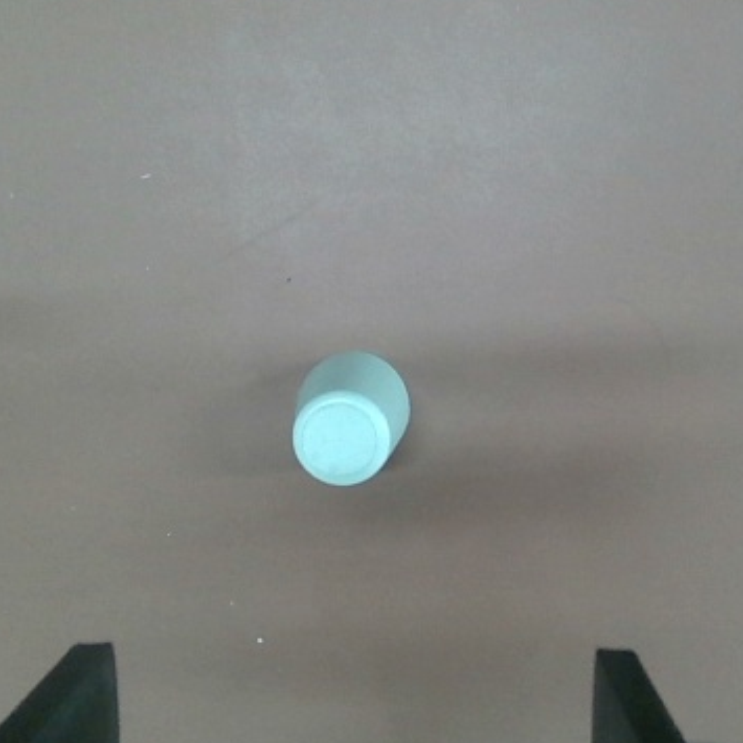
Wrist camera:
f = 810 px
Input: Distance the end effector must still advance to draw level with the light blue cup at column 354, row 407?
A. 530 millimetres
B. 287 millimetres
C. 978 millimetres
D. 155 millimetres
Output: B
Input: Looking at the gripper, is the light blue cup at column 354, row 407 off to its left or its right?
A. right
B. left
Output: B
